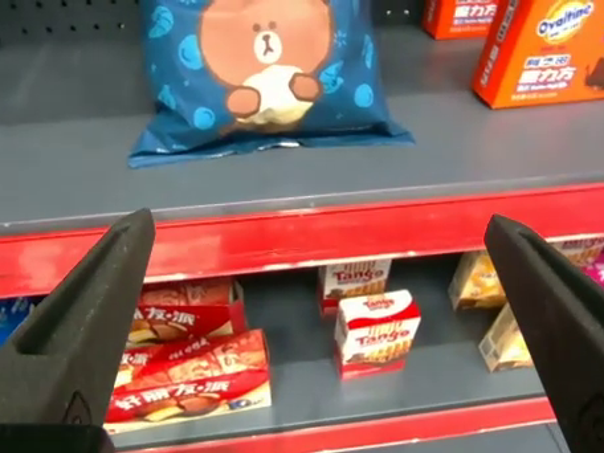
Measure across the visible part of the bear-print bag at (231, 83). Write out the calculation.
Real span ≈ 15.7 cm
Endpoints: (152, 83), (380, 83)
Apparent span = 380 − 152 = 228 px
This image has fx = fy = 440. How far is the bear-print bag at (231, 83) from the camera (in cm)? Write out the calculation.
Depth = focal length × real span ÷ apparent span = 440 × 15.7 ÷ 228 = 30.3 cm
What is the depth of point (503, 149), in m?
0.320
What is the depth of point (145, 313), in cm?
57.8
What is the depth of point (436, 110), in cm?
35.9
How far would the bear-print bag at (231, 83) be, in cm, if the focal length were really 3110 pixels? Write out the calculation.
Depth = focal length × real span ÷ apparent span = 3110 × 15.7 ÷ 228 = 214.2 cm
